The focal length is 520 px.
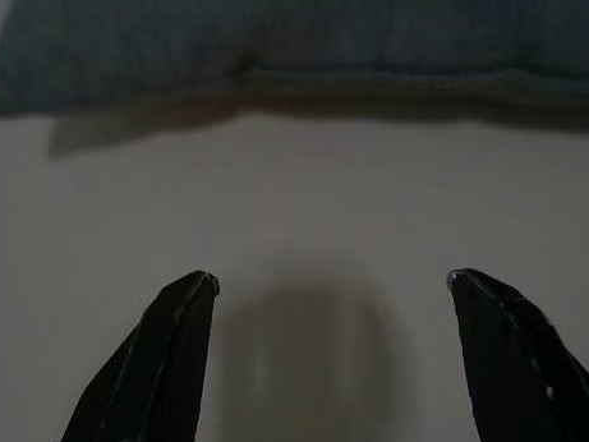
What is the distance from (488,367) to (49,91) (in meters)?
0.18

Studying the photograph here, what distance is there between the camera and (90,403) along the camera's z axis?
7.3 cm

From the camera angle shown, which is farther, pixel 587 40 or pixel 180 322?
pixel 587 40

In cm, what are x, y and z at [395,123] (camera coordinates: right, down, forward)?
(4.5, -4.3, 23.2)

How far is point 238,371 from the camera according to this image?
0.672 feet

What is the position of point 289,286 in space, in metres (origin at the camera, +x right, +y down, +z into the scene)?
(-0.002, 0.027, 0.215)

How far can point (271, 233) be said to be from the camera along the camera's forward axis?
22.2cm

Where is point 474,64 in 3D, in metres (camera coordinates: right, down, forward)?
(0.064, -0.055, 0.185)

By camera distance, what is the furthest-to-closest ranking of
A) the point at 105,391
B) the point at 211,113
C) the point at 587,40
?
the point at 211,113 → the point at 587,40 → the point at 105,391

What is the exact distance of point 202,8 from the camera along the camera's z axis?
0.18m

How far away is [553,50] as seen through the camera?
17.9cm

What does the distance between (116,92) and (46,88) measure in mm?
26

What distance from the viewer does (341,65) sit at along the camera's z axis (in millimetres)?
191

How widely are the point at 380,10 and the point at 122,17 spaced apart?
0.09 m

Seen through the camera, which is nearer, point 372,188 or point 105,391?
point 105,391

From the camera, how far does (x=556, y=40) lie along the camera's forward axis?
0.18 metres

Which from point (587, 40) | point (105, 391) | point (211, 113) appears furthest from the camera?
point (211, 113)

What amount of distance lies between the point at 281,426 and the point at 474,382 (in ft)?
0.37

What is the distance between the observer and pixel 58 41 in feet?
0.62

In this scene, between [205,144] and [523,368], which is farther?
[205,144]

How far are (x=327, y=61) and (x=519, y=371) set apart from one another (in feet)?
0.45

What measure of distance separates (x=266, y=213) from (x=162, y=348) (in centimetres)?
14.5

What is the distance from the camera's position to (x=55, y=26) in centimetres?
18.7
